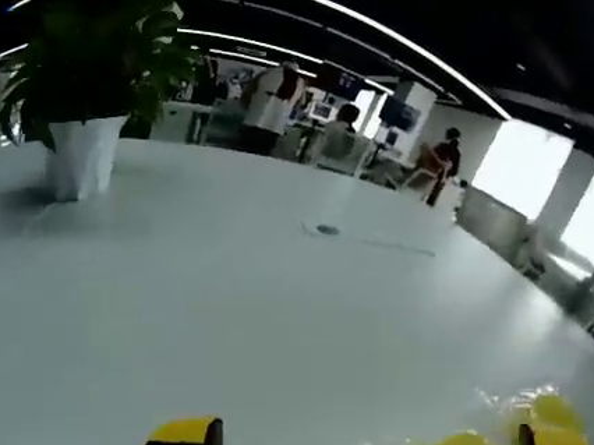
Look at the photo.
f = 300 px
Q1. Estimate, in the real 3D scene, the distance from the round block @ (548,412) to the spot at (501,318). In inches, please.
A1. Close to 10.7 in.

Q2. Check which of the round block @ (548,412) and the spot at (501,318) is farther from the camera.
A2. Probably the spot at (501,318).

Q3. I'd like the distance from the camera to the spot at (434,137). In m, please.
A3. Roughly 6.225 m.

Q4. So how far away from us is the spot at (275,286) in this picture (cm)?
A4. It's 32.0 cm away.

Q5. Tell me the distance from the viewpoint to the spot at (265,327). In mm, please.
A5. Its depth is about 256 mm.

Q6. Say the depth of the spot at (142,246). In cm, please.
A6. 32.2 cm, roughly.

